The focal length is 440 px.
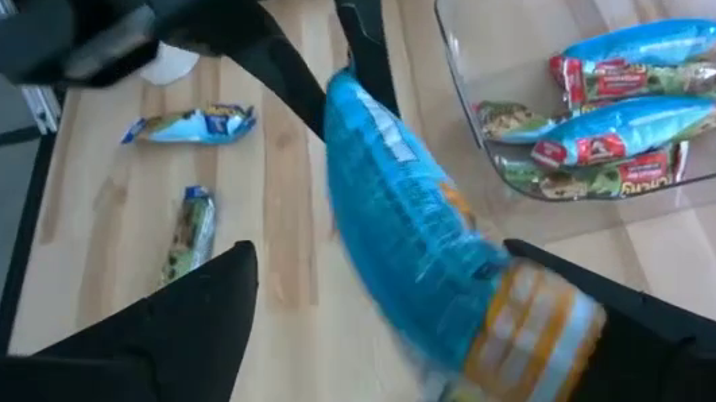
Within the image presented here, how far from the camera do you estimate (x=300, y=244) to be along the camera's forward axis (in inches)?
13.72

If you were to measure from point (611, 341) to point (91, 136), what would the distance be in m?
0.496

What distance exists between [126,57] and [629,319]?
18.2 cm

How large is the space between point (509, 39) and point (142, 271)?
37.4 centimetres

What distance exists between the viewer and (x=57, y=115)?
462mm

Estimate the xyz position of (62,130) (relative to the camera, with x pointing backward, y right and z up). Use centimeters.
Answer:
(-45.6, -31.4, 7.5)

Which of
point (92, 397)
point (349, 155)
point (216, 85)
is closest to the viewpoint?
point (92, 397)

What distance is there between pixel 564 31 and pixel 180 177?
0.362m

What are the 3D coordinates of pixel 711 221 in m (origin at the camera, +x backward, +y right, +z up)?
(-0.292, 0.234, -0.014)

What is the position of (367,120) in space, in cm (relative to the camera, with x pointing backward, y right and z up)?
(-12.6, 0.3, 2.3)

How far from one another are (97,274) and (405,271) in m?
0.377

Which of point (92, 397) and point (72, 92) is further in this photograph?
point (72, 92)

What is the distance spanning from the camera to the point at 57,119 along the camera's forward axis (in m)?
0.462

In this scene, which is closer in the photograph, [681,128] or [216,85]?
[681,128]

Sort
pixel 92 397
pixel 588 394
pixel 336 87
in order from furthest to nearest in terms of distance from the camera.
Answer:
1. pixel 336 87
2. pixel 588 394
3. pixel 92 397

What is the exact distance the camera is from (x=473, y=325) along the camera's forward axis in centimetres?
8.3

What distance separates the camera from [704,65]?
306 mm

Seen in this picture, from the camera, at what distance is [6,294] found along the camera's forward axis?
0.389 meters

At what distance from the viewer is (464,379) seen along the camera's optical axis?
8.4cm

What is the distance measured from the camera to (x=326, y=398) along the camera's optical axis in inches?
11.83

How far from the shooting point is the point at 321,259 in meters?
0.340

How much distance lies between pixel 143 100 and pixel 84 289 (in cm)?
19.5

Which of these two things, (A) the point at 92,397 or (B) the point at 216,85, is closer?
(A) the point at 92,397
